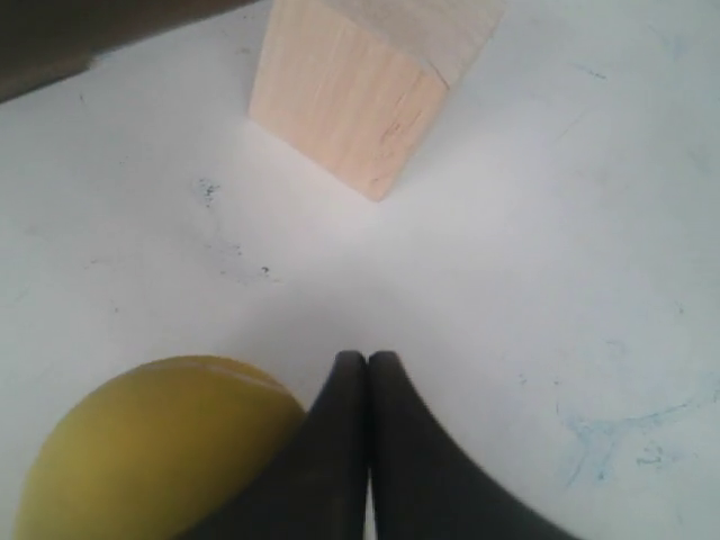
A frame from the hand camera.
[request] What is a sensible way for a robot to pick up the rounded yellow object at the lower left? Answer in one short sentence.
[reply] Grip it gently around its widest part so its curved surface doesn't slip or roll away.
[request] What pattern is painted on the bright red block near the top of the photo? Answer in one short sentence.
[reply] The block isn't red or painted; it is plain, pale wood with visible grain.
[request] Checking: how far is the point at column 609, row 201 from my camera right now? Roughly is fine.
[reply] Roughly 255 millimetres.
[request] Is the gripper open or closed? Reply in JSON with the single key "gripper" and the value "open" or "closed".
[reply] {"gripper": "closed"}
